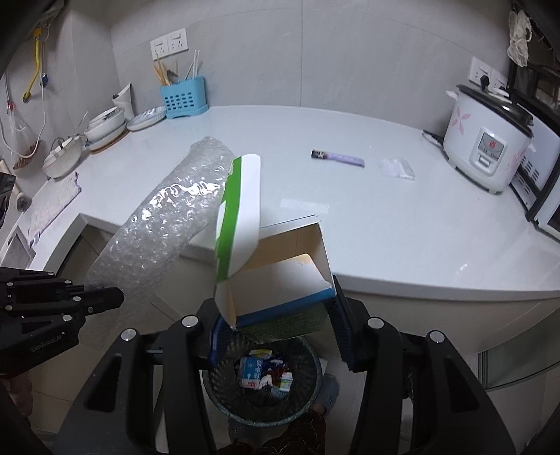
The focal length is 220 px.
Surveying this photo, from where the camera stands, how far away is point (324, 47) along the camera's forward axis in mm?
437

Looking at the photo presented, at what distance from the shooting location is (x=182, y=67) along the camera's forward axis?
528 mm

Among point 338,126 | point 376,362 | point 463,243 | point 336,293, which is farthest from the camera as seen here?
point 338,126

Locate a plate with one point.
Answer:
[147,118]

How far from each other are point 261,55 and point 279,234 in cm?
65.5

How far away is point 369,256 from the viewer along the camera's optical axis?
250mm

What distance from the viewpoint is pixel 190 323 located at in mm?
73

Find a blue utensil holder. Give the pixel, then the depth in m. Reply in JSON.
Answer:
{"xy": [184, 97], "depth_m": 0.551}

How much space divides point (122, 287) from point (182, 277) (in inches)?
12.48

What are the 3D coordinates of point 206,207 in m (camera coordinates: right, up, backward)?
(-0.054, 0.014, -0.139)

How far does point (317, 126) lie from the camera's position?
50.2cm

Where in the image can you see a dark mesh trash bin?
(304, 402)

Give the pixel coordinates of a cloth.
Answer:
(52, 205)

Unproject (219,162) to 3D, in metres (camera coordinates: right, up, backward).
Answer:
(-0.048, 0.048, -0.146)

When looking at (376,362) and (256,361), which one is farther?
(256,361)

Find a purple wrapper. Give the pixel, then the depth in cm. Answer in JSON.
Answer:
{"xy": [337, 158], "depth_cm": 38.8}

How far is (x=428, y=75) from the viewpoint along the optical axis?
40.0 centimetres

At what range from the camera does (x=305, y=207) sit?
1.002 ft

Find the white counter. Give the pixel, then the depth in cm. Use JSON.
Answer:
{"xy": [385, 217], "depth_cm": 29.3}

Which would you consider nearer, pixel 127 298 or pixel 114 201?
pixel 127 298

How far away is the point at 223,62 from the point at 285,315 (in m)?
0.736

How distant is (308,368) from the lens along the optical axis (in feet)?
1.551

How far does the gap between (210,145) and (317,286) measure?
0.128m
